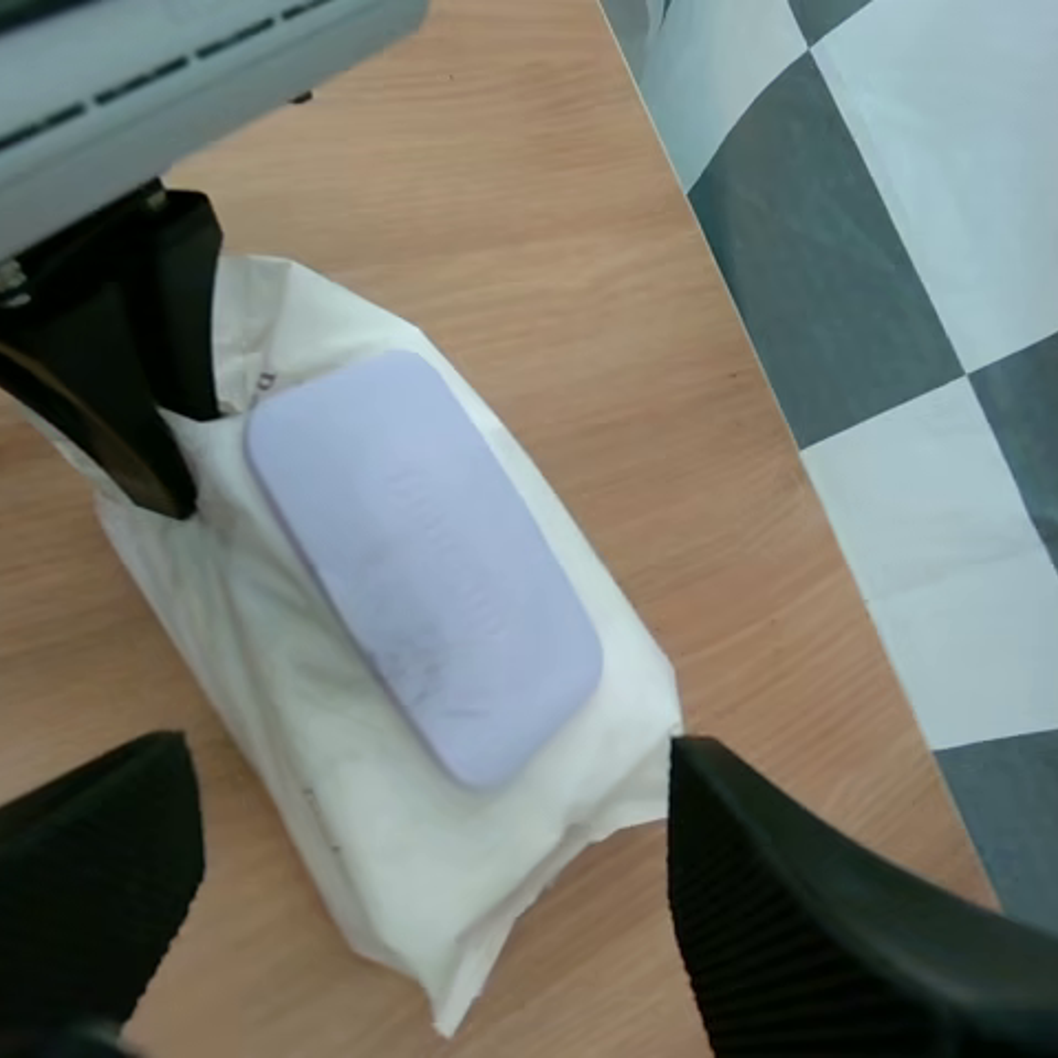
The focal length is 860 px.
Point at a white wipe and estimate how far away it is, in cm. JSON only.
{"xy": [428, 865], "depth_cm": 21.7}
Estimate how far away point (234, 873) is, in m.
0.252
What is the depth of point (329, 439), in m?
0.218
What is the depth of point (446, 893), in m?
0.217
